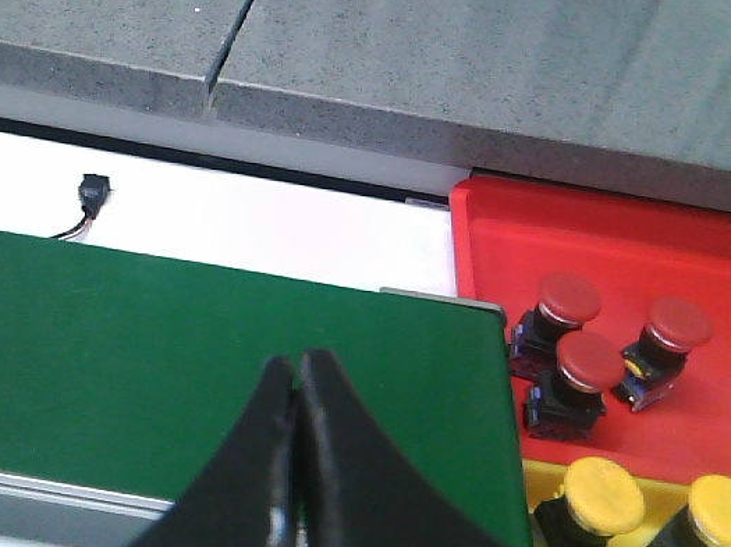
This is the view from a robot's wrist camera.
The yellow button located at (604,497) is the goal; which way does the red tray located at (521,230) move relative to the camera: farther or closer? closer
On the image's horizontal axis, does the red button located at (678,320) fall left or right of the red tray located at (521,230)? right
I need to know whether the yellow button located at (604,497) is too wide for fingers that open to 2 centimetres. Is it? yep
The yellow tray located at (666,497) is where the red tray located at (521,230) has to end up. Which way does it move, left or right? right
does moving the yellow tray located at (666,497) to the red tray located at (521,230) mean bringing it closer to the camera or farther from the camera? farther
